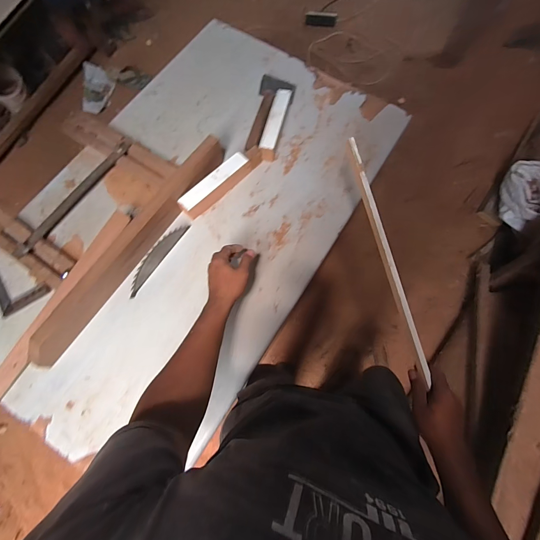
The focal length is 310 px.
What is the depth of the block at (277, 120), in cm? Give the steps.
Endpoints: (284, 89), (263, 160)
True size ~ 21.0 cm
Size in the image = sqrt((284 - 263)**2 + (160 - 89)**2) = 74 px
Depth = focal length * true size / size in the image = 310 * 21.0 / 74 = 88.0 cm
